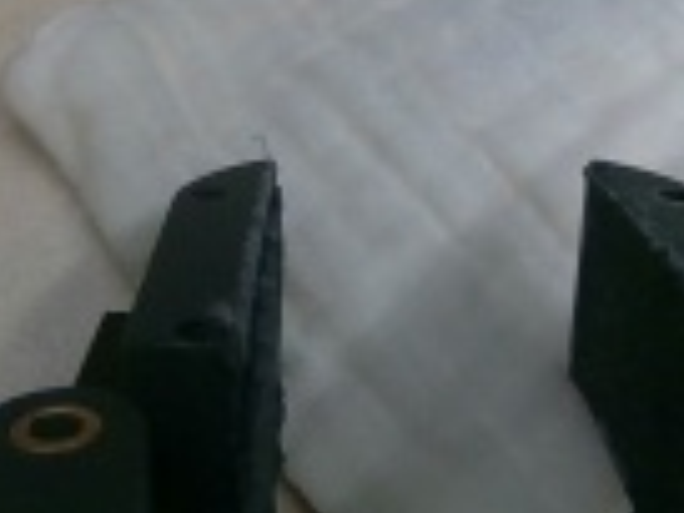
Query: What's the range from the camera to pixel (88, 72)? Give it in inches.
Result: 4.9in or so.
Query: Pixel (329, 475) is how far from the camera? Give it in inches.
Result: Looks like 4.4in.
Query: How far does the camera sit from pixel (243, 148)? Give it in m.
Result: That's 0.123m.
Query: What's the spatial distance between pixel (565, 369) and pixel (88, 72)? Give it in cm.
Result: Straight line: 6.3cm.
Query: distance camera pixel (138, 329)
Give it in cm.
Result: About 7.3cm from the camera.
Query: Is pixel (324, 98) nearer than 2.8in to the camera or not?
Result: no
